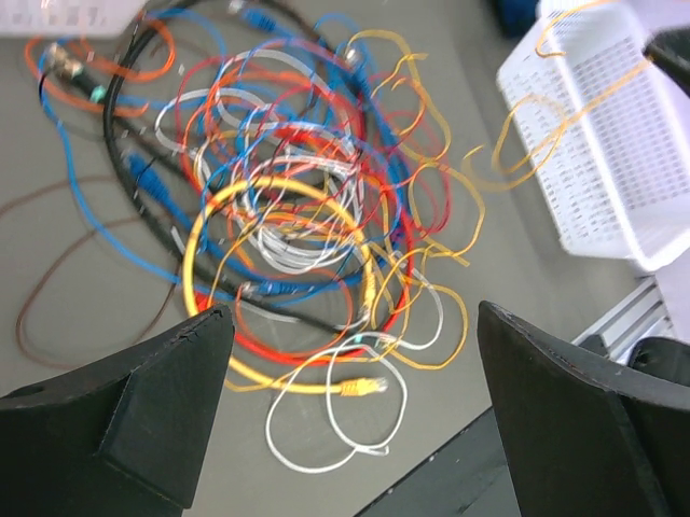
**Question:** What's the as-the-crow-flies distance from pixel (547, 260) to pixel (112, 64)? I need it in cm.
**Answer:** 52.5

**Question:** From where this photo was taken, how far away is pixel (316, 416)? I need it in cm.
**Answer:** 34.9

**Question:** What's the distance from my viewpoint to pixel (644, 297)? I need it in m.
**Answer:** 0.669

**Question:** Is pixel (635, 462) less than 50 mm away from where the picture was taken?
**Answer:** No

